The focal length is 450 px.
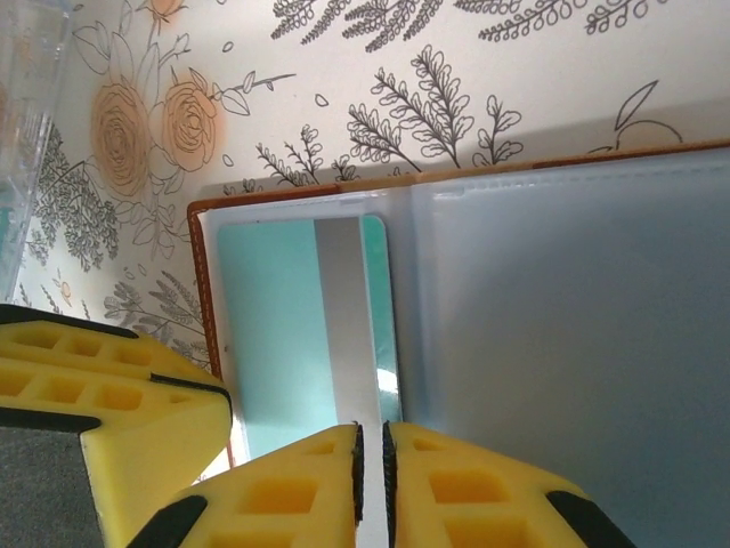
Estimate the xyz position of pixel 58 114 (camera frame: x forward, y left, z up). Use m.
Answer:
(0.180, 0.126, 0.065)

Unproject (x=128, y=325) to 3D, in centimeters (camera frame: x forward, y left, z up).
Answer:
(18.0, 9.8, -2.1)

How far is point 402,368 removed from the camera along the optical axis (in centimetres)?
10.2

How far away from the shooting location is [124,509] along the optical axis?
99mm

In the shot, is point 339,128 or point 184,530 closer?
point 184,530

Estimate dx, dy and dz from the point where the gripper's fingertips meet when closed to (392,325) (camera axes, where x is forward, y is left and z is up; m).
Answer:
(0.005, -0.004, 0.024)

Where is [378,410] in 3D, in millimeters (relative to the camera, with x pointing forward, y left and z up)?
(105, -2, -32)

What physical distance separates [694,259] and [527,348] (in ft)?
0.103

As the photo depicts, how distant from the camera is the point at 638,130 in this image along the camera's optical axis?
71mm

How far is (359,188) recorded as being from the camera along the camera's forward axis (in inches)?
4.05

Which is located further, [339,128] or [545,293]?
[339,128]

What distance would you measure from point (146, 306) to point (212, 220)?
0.204 feet

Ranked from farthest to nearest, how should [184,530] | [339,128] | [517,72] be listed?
[339,128] → [517,72] → [184,530]

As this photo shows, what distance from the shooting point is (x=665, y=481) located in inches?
2.98

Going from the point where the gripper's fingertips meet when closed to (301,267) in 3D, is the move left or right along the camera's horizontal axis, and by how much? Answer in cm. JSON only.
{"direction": "left", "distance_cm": 1.8}

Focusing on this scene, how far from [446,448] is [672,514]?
4.0 cm

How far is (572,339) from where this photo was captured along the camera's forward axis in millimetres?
81

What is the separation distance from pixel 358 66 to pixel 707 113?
0.066 m

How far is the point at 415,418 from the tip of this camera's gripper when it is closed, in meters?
0.014

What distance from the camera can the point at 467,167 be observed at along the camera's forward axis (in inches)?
3.49

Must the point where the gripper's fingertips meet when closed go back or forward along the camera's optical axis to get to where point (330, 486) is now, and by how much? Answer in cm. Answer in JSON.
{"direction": "back", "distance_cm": 2.8}

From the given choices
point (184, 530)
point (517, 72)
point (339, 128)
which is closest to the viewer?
point (184, 530)

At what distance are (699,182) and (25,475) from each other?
0.134 m

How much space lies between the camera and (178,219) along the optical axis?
5.77 inches

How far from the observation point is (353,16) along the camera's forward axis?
0.096 metres

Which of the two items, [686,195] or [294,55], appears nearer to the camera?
[686,195]

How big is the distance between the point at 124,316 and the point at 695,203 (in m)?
0.189
